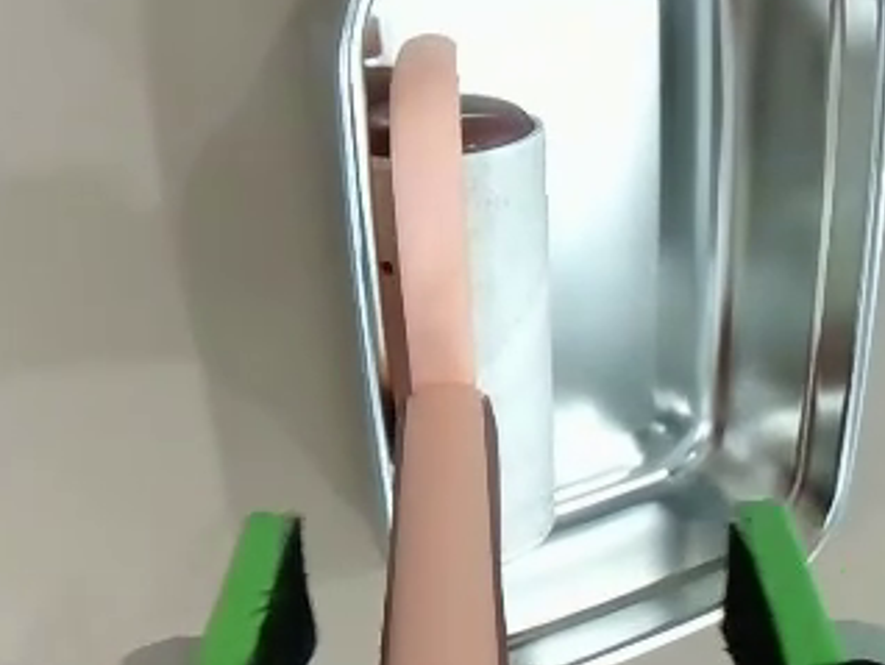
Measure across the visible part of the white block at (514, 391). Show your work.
Real size: about 10.1 cm
Edges: (503, 102), (521, 553)
Size in the image = sqrt((521 - 503)^2 + (553 - 102)^2) = 451 px
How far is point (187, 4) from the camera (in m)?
0.201
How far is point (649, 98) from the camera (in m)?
0.256
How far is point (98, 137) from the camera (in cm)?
20.3
